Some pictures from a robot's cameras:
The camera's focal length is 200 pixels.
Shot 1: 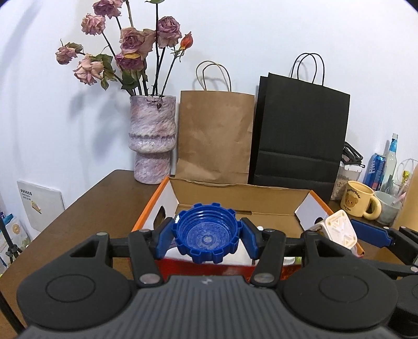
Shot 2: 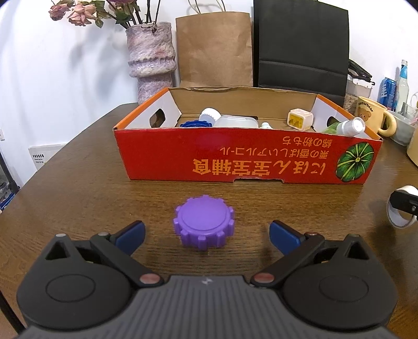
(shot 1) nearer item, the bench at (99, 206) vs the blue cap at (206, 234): blue cap
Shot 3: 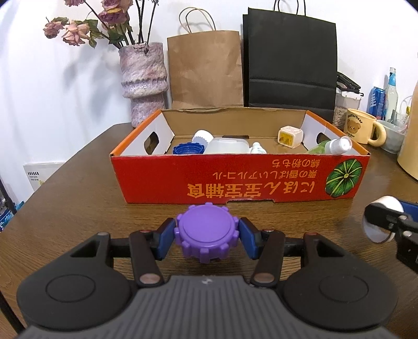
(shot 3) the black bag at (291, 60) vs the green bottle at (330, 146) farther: black bag
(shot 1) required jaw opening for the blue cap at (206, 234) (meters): 0.05
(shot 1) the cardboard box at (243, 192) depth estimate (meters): 0.42
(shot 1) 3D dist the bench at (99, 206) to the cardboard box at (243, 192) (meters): 0.33
